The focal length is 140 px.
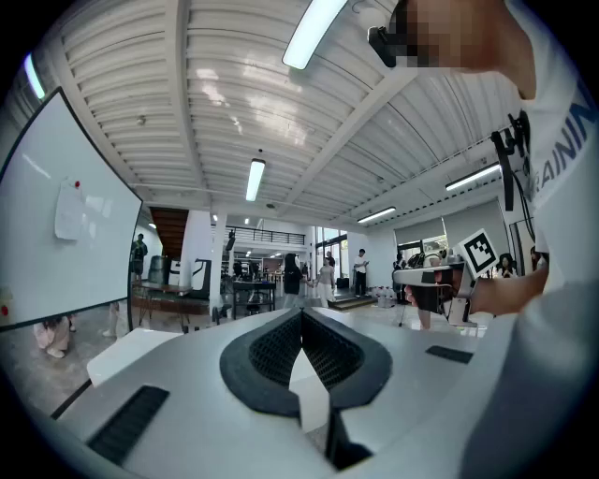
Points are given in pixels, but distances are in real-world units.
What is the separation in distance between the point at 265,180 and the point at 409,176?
2.90 m

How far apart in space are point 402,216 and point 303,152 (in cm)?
421.4

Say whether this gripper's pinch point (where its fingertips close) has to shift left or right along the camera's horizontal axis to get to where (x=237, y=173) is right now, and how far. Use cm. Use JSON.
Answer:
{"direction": "left", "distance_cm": 119.3}

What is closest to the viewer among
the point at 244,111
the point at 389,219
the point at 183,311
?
the point at 244,111

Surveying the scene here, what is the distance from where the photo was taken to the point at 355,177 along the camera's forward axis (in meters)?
2.52

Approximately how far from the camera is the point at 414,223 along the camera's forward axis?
3936 mm

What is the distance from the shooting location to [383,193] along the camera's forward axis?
2.97m

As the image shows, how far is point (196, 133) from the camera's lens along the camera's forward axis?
143.4 cm

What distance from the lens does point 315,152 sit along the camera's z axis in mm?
1957

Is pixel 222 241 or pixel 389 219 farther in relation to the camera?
pixel 389 219

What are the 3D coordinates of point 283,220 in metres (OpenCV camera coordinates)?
(-0.485, -0.553, 4.187)

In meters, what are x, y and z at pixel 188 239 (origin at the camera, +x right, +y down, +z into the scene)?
(-2.959, 0.033, 3.219)

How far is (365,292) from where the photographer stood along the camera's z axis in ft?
17.00

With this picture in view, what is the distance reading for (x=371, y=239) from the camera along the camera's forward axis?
544.5cm

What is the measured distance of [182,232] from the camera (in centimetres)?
388.4

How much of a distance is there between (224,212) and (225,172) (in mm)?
1392

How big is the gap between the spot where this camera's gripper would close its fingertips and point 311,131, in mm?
2089

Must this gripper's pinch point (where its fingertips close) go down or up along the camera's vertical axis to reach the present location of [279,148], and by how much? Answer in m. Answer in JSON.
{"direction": "up", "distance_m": 1.405}

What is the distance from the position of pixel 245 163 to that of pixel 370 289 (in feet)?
19.10

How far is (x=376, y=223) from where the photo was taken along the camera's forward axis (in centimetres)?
514.9

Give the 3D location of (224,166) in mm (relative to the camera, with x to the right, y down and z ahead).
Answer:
(-1358, -1300, 2220)

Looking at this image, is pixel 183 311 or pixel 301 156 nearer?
pixel 301 156

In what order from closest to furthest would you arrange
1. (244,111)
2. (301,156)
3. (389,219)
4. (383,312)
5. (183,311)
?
(244,111), (301,156), (183,311), (383,312), (389,219)

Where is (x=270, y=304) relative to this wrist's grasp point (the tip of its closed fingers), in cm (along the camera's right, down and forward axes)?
(-74.0, 159.6, 319.8)

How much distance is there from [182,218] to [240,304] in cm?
319.3

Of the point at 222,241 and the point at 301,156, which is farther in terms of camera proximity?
the point at 222,241

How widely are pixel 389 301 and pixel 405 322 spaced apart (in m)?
1.80
